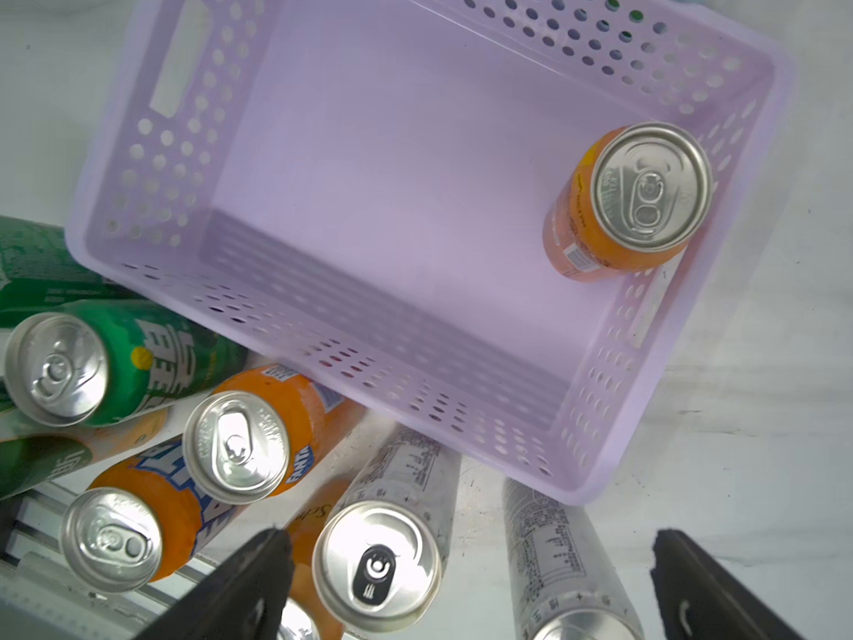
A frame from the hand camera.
**Question:** From the camera's view, does putting your hand on the left side of the orange can located at (628, 211) and pushing move the orange can located at (628, 211) toward the dark green can located at (98, 360)?
**Answer:** no

**Question:** Scanning this image right to left, as in Arabic, would you reach the orange can located at (628, 211) after or before the centre?
**Answer:** before

